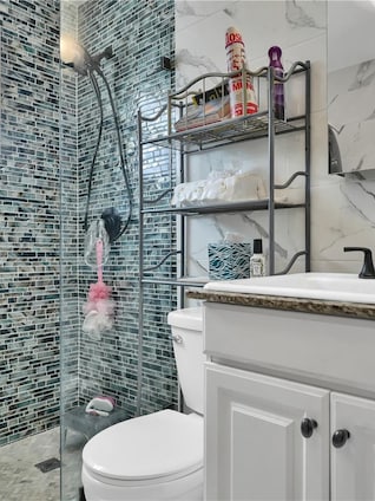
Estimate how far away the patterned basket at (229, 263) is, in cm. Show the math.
Edge pixels: (208, 261), (250, 261)
Physical size: about 15.6 cm
Size in pixels = 250 - 208 = 42 px
Focal length: about 420 px
Depth = focal length * physical size / size in pixels = 420 * 15.6 / 42 = 156.0 cm
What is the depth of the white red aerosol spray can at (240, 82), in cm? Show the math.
Edge pixels: (233, 27), (240, 116)
Physical size: about 32.3 cm
Size in pixels = sqrt((240 - 233)^2 + (116 - 27)^2) = 89 px
Depth = focal length * physical size / size in pixels = 420 * 32.3 / 89 = 152.4 cm
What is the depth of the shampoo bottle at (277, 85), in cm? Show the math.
Edge pixels: (274, 45), (281, 120)
Physical size: about 26.4 cm
Size in pixels = sqrt((281 - 274)^2 + (120 - 45)^2) = 75 px
Depth = focal length * physical size / size in pixels = 420 * 26.4 / 75 = 147.8 cm
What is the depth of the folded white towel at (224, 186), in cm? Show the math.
Edge pixels: (172, 193), (265, 184)
Physical size: about 34.3 cm
Size in pixels = sqrt((265 - 172)^2 + (193 - 184)^2) = 93 px
Depth = focal length * physical size / size in pixels = 420 * 34.3 / 93 = 154.9 cm
